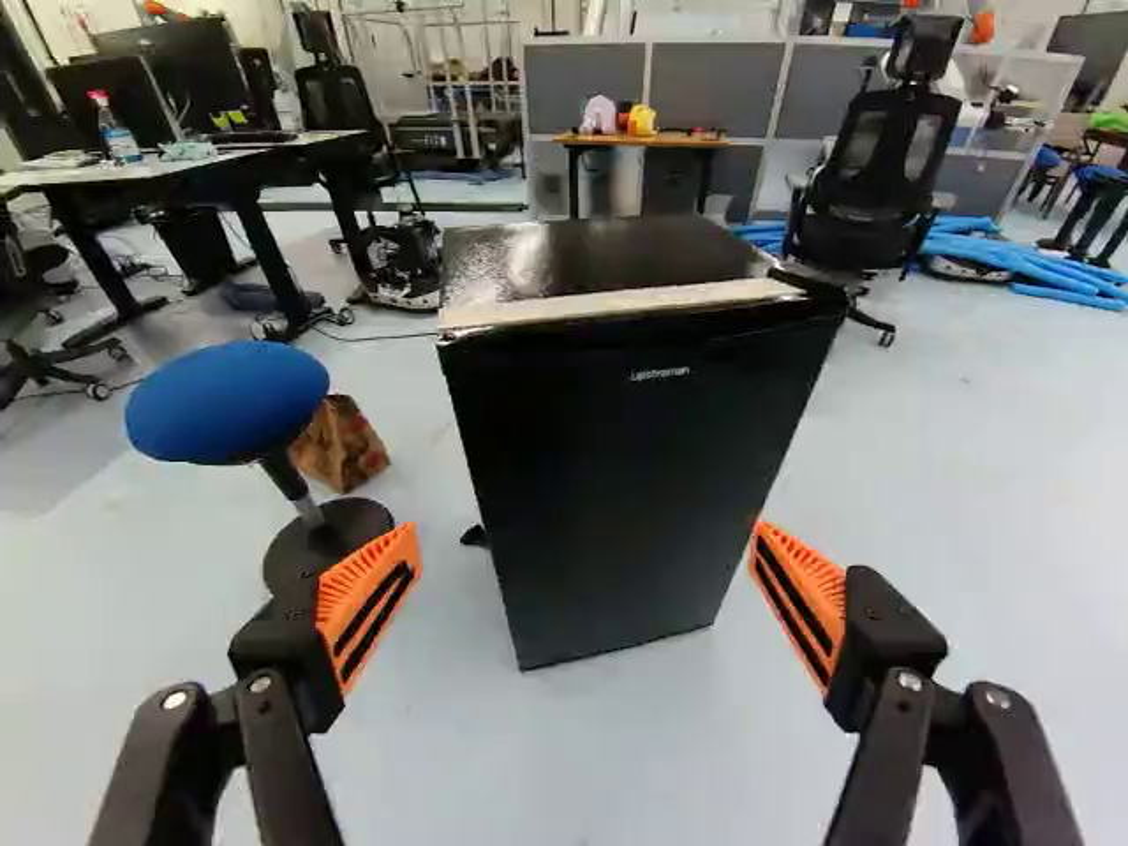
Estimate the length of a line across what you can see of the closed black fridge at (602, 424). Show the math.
Physical span ≈ 44.3 cm
Edge pixels: (466, 456), (818, 374)
Span in the image = √((818 - 466)² + (456 - 374)²) = 361 px
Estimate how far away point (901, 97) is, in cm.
134.8
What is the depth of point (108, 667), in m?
0.90
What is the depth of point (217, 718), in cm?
10.2
